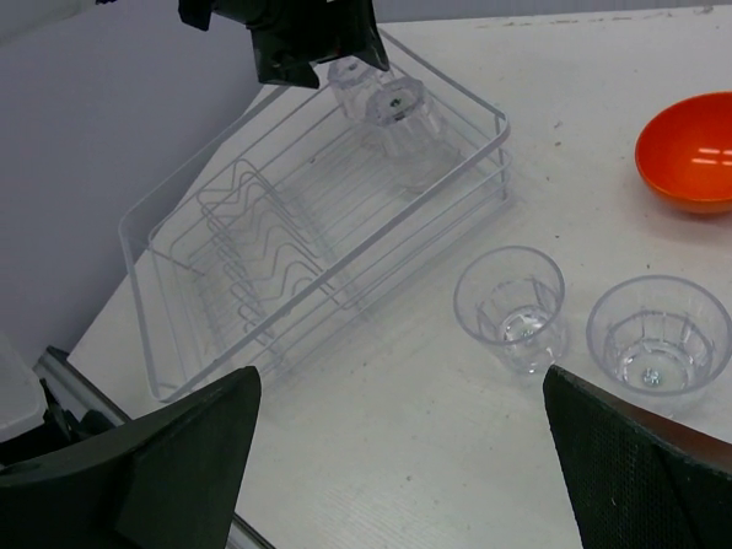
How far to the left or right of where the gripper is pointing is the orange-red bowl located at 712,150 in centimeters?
right 26.5

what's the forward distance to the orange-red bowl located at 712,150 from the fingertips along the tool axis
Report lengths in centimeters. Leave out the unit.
27.8

